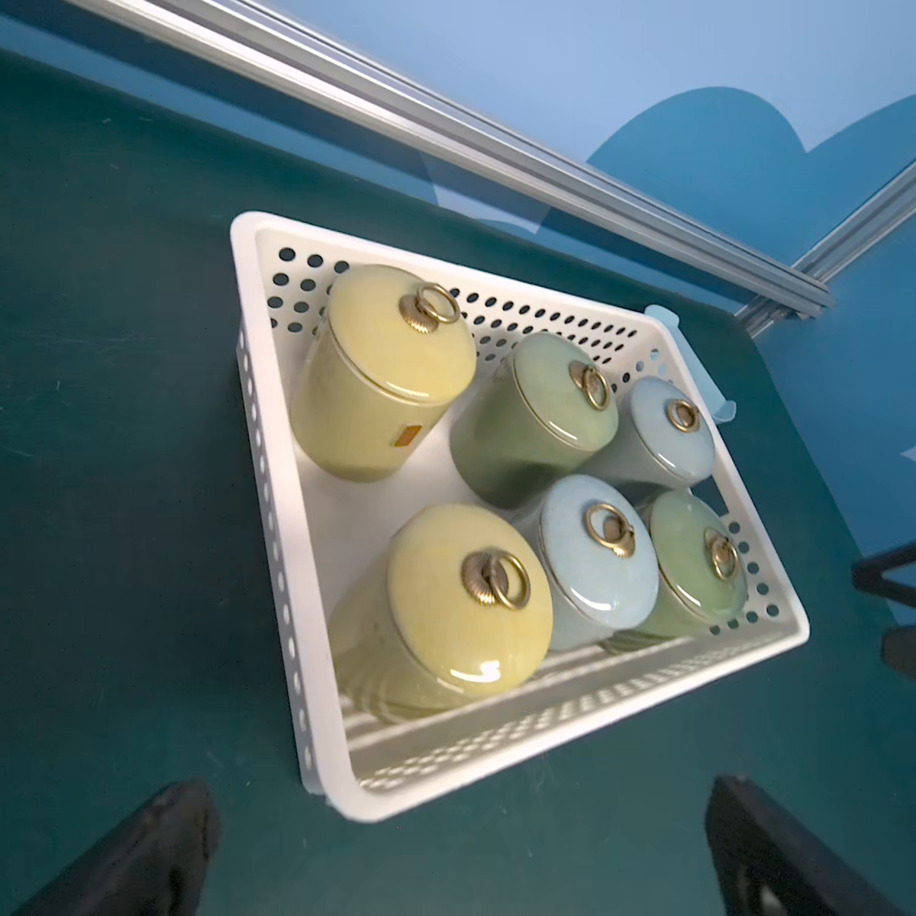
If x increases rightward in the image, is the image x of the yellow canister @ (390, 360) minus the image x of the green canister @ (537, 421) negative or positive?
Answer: negative
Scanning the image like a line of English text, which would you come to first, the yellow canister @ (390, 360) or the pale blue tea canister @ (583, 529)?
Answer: the yellow canister
